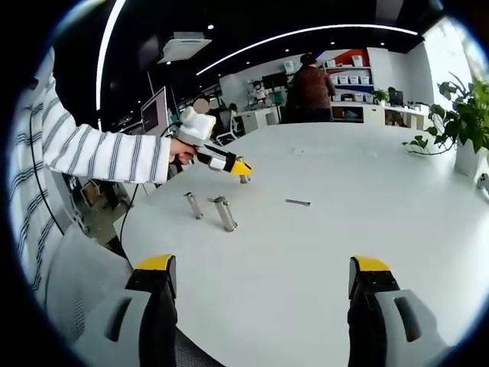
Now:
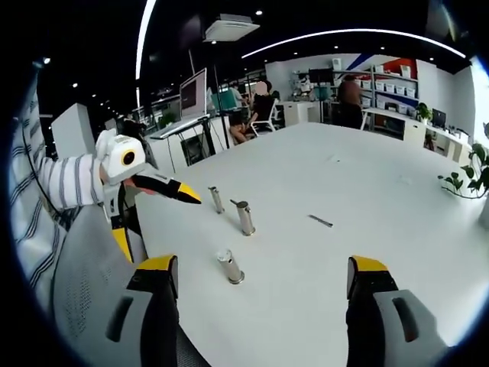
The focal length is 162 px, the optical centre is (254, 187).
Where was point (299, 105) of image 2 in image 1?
[256, 113]
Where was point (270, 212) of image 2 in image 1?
[248, 205]
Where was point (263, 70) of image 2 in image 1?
[218, 85]
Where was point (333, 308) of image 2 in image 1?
[337, 275]
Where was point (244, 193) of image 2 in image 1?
[219, 195]
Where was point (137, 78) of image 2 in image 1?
[98, 108]
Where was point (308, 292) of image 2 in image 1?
[306, 266]
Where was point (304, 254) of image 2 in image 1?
[291, 234]
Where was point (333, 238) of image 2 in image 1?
[313, 215]
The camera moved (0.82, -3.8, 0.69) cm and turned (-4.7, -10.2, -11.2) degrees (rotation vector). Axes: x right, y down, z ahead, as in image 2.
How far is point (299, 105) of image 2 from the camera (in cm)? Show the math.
Match in image 1: (256, 113)
Lens distortion: too large to triangulate
Depth by eye ≈ 306.9 cm
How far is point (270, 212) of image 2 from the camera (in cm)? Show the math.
Match in image 1: (248, 205)
Lens distortion: small
Corrected for the turn = (248, 205) rotated by (4.7, 10.2, 11.2) degrees = (275, 193)
Shift in y = 193 − 212 = -19 px
Pixels from centre = 193 − 187 = 6 px
Depth = (focal length × move down − pixels from centre × move ahead) ÷ shift = (162 × (-3.8) − 6 × 0.69) ÷ (-19) = (-615.6 − 4.14) ÷ (-19) = -619.74 ÷ (-19) = 32.6 cm
